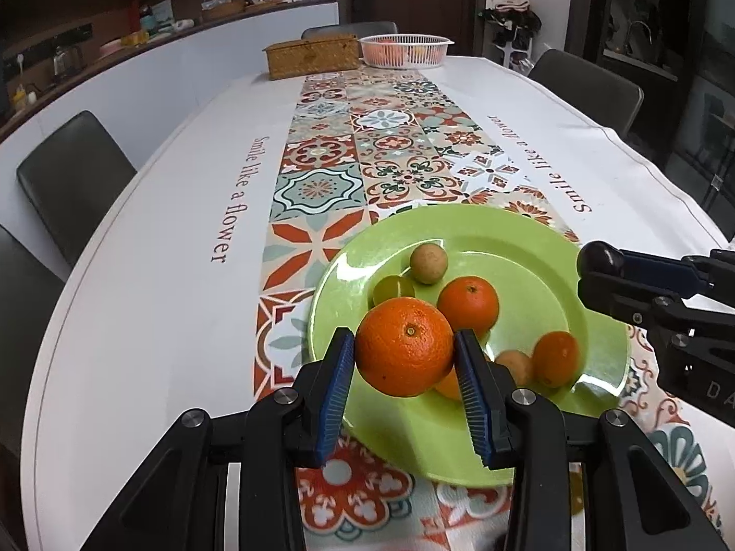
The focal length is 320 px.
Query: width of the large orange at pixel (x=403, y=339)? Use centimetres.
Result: 3.5 centimetres, roughly.
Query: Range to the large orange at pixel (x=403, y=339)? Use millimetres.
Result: Approximately 106 millimetres.
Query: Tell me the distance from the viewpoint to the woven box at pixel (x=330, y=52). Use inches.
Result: It's 28.2 inches away.
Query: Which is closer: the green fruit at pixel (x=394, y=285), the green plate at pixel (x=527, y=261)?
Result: The green fruit is nearer.
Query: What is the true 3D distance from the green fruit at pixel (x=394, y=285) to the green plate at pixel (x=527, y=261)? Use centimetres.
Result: The distance is about 11.3 centimetres.
